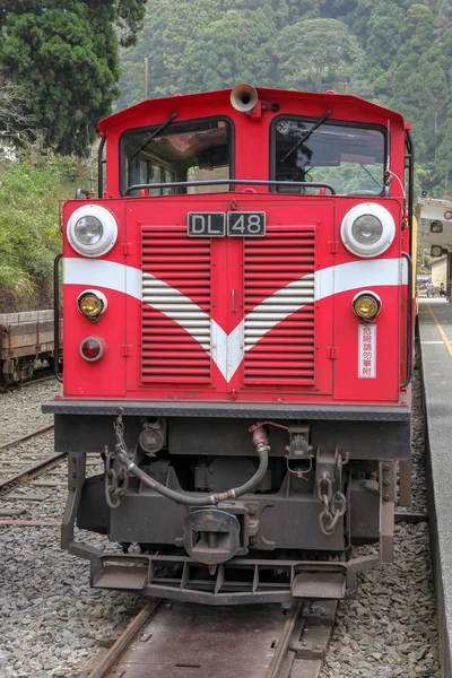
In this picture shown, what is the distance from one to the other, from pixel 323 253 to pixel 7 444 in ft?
23.2

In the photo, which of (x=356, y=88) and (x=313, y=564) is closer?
(x=313, y=564)

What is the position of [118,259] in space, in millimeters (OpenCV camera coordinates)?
(-681, -503, 5277)

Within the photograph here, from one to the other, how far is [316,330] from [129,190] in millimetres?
1712

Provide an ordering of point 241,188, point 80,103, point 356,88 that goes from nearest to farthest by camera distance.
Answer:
point 241,188 → point 80,103 → point 356,88

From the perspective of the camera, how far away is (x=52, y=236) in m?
23.8

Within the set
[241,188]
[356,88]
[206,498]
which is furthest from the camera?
[356,88]

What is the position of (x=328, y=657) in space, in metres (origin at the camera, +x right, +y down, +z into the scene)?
(0.59, 1.83, 4.81)

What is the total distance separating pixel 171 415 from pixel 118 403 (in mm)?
368

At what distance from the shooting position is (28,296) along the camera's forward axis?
68.1ft

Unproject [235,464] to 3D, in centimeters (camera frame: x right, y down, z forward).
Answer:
(6, 81, 535)

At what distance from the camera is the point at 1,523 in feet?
24.1

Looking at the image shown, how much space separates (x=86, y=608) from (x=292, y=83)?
75.4 meters

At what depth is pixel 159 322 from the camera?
5262 millimetres

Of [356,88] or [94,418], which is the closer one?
[94,418]

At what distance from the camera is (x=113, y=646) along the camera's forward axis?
4.68 m

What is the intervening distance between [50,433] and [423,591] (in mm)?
7502

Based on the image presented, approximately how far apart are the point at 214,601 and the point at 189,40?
80.9 meters

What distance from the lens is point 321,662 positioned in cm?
465

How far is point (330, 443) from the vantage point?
507 cm

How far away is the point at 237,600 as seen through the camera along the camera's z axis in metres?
4.86

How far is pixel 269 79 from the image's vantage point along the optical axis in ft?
259

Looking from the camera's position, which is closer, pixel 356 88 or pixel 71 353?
pixel 71 353
